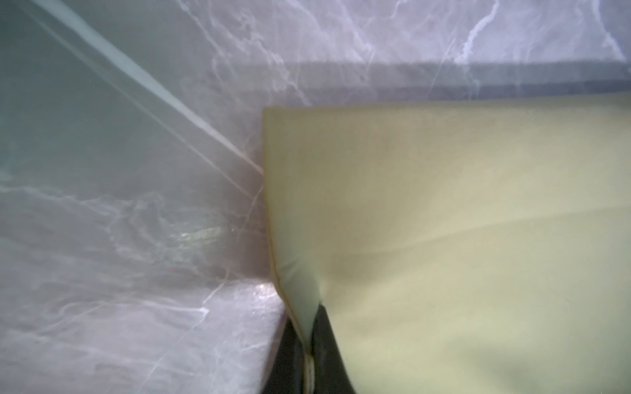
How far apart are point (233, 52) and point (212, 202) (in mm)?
54

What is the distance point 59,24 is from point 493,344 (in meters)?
0.214

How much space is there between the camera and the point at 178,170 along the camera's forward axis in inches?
3.41

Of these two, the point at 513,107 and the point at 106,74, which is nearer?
the point at 106,74

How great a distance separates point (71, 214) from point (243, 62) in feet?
0.282

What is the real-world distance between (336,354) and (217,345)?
72 millimetres

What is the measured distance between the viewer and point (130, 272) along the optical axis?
94 millimetres

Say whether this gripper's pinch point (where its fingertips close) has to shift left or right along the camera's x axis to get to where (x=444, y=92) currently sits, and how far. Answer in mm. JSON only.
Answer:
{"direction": "right", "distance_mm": 58}

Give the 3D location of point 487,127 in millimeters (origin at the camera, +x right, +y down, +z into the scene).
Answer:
(78, -27, 96)

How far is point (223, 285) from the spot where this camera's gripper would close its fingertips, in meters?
0.040

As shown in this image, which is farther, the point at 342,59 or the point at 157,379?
the point at 157,379

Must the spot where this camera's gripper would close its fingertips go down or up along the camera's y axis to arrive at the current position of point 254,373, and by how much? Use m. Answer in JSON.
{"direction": "down", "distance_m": 0.039}

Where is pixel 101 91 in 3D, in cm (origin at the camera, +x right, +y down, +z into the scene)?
(-7.2, -3.3, 7.7)

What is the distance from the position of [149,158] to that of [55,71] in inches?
1.45

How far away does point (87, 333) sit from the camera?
0.099 metres

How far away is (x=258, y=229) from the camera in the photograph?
0.097 metres

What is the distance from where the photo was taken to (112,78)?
0.076 meters

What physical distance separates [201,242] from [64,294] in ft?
0.198

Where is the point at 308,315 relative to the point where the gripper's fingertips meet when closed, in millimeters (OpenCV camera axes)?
(1, -7, -9)

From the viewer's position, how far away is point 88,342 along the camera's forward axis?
100 mm

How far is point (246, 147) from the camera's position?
88 millimetres

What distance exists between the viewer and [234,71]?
3.18 inches

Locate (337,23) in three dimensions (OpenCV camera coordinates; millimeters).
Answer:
(11, -58, 81)

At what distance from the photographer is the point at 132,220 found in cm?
8.9
